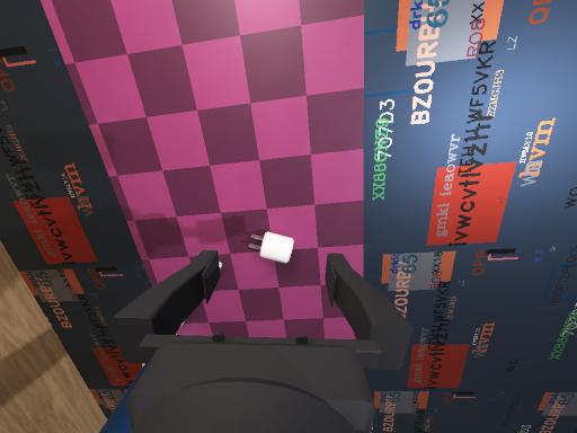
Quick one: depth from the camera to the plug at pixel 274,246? 0.251m
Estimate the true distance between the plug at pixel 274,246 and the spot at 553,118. 0.300m
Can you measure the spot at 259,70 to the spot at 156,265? 0.269m
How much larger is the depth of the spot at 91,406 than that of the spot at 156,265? 0.249m
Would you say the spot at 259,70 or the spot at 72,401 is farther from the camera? The spot at 72,401
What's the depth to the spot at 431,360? 0.335m
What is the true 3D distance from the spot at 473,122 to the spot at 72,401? 0.891m
